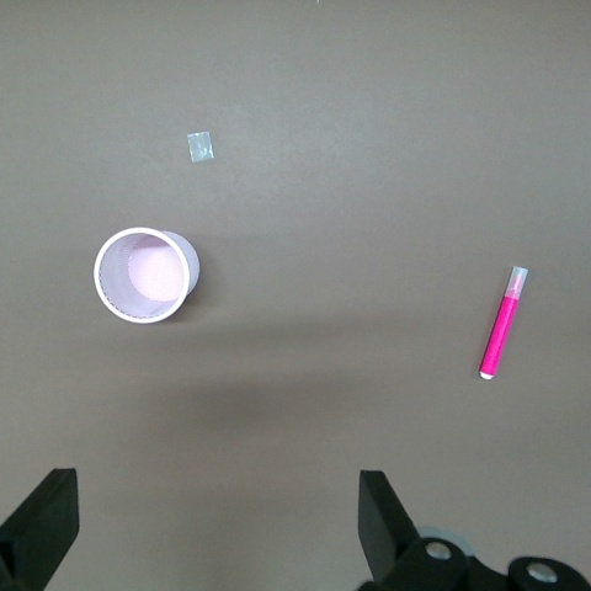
Would the pale pink cup mostly fit inside a crop of the image's left half?
=> yes
Seen from the wrist camera, if the arm fetches the pale pink cup and brings it back to the gripper's starting point, is the trip back a move to the left?
=> no
